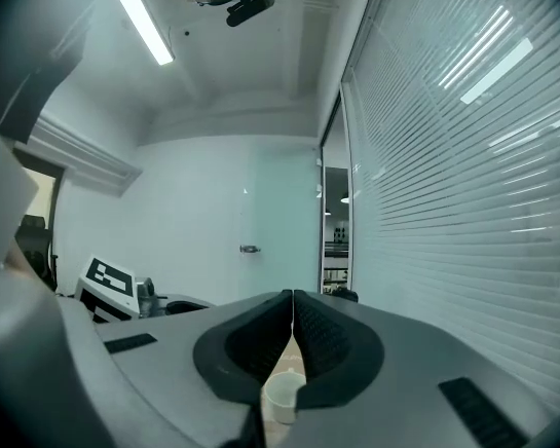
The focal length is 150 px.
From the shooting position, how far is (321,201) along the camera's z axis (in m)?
1.824

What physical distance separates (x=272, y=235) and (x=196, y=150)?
5.653 feet

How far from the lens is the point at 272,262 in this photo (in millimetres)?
1822

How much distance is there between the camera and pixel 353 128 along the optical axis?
0.797m

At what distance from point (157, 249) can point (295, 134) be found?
269.7cm

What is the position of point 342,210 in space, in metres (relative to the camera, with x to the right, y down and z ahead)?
(1.140, -0.245, 2.671)

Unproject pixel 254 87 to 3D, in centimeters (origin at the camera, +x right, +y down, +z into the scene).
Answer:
(-49.1, -235.6, 212.5)

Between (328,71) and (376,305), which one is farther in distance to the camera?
(328,71)

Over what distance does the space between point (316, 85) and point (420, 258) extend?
9.808 ft

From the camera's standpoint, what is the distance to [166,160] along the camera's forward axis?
212.4 cm

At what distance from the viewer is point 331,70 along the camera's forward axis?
1.113m

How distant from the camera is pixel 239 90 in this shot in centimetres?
218.2

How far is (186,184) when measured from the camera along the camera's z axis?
202.1 cm

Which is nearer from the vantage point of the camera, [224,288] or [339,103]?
[339,103]

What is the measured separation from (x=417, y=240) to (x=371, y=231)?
269mm

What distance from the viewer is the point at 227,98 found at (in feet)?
7.353

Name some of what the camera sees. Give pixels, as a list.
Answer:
- cup (282,397)

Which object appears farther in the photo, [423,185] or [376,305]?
[376,305]
